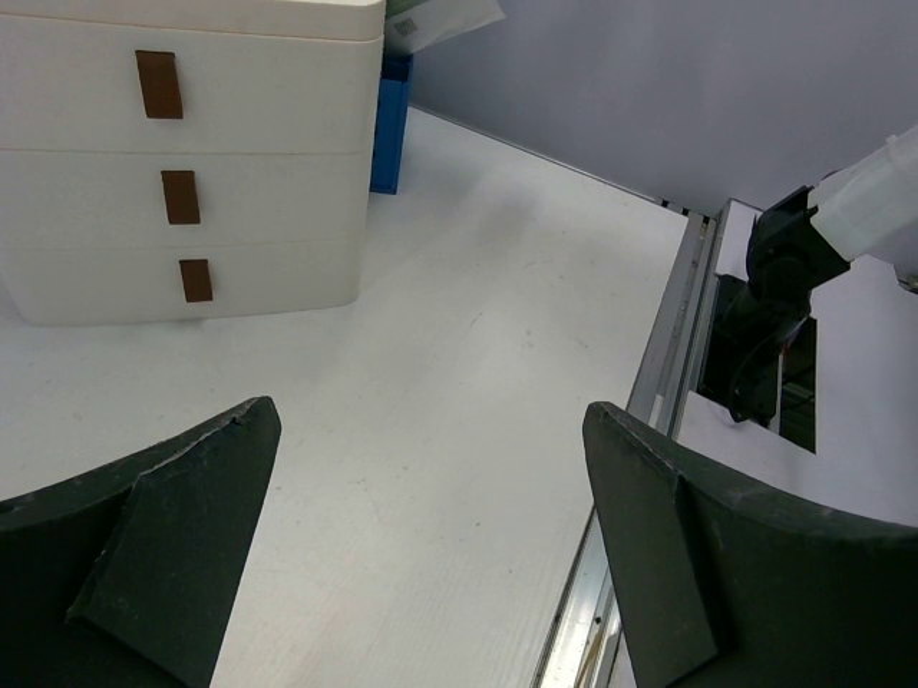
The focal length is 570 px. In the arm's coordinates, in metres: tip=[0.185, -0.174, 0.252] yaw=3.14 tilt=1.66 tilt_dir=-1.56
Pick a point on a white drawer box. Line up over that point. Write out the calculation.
White drawer box: pixel (62, 199)
Going straight down, the gripper lands at: (369, 670)
Error right in the image ≈ -0.232 m
Error up in the image ≈ 0.230 m
Image right, in the arm's axes = (cos(yaw), sin(yaw)) = (cos(3.14), sin(3.14)) = (-1.000, 0.002)
Image up, in the arm's axes = (-sin(yaw), cos(yaw)) = (-0.002, -1.000)
Move = error right * image right + error up * image up = -0.232 * (-1.000, 0.002) + 0.230 * (-0.002, -1.000) = (0.232, -0.230) m
Target = tip + move = (0.185, -0.174) + (0.232, -0.230) = (0.417, -0.404) m
Length of the move = sqrt(0.232^2 + (-0.230)^2) = 0.327 m
Lined up before moving (within 0.02 m)? 0.327 >= 0.02, so no
